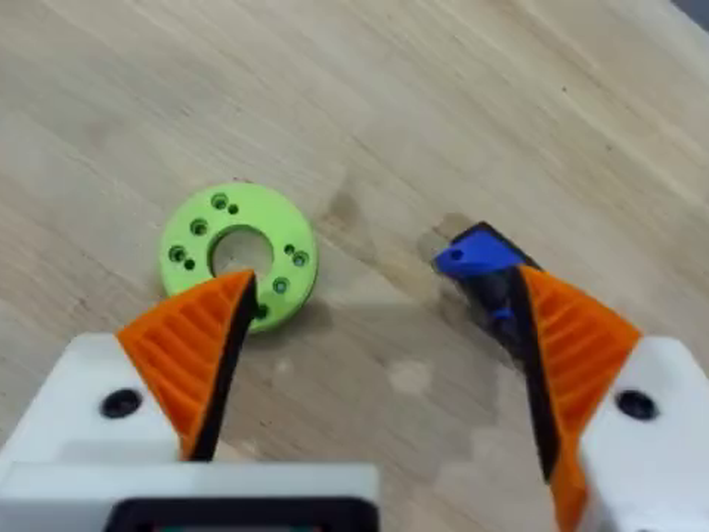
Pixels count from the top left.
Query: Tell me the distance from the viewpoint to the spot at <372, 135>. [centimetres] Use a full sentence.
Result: Seen from the camera, the spot at <372, 135> lies at a depth of 35.8 centimeters.
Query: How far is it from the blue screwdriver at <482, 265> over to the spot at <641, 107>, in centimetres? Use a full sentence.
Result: A string stretched from the blue screwdriver at <482, 265> to the spot at <641, 107> would measure 19.9 centimeters.
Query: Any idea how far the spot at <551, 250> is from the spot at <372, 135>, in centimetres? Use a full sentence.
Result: A string stretched from the spot at <551, 250> to the spot at <372, 135> would measure 14.6 centimeters.
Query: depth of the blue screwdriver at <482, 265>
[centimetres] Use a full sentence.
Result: The distance between the lens and the blue screwdriver at <482, 265> is 32.1 centimeters.
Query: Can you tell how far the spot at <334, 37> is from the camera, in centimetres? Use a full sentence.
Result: Seen from the camera, the spot at <334, 37> lies at a depth of 36.2 centimeters.
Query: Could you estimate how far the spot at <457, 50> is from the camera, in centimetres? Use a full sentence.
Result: In this image, the depth of the spot at <457, 50> is roughly 37.7 centimeters.
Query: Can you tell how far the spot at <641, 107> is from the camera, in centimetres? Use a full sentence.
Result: The spot at <641, 107> has a depth from the camera of 39.9 centimeters.
